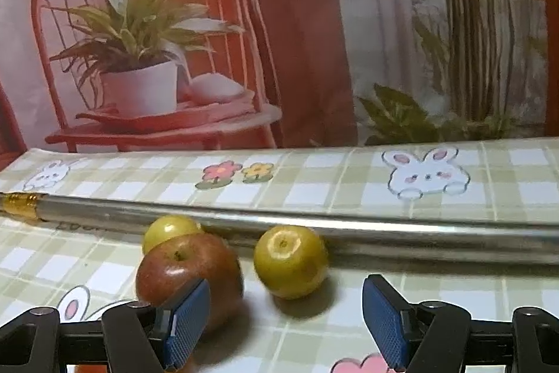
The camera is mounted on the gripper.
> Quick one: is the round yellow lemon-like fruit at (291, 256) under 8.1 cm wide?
yes
